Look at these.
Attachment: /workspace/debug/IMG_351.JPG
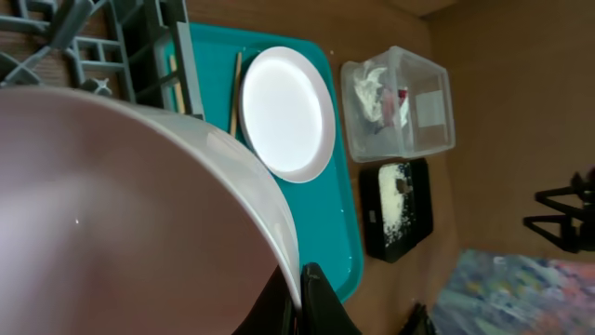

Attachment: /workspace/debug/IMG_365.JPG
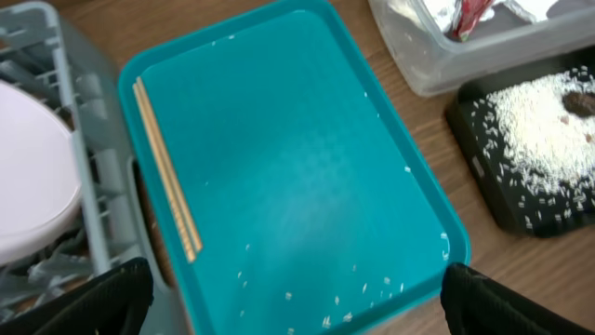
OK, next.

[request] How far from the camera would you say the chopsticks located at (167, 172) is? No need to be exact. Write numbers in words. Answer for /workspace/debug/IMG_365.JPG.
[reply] Fourteen inches
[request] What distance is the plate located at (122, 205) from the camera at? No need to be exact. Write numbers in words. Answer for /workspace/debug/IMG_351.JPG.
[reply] Five inches
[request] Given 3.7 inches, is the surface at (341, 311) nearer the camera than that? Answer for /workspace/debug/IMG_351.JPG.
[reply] Yes
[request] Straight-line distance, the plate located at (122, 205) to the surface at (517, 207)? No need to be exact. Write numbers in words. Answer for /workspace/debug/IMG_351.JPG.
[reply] Forty-three inches
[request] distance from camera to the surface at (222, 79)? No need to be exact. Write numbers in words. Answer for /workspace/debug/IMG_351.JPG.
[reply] Fourteen inches
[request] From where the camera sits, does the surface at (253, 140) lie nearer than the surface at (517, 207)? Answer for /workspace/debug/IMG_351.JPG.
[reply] Yes
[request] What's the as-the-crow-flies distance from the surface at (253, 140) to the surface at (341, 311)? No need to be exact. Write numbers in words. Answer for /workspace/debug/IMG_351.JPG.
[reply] Twelve inches
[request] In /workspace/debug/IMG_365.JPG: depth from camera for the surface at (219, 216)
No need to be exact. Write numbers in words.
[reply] Fourteen inches
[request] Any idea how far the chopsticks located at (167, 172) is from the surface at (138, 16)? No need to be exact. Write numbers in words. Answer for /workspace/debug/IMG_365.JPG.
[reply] Ten inches
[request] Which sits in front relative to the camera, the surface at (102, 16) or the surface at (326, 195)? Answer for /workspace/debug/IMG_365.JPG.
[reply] The surface at (326, 195)
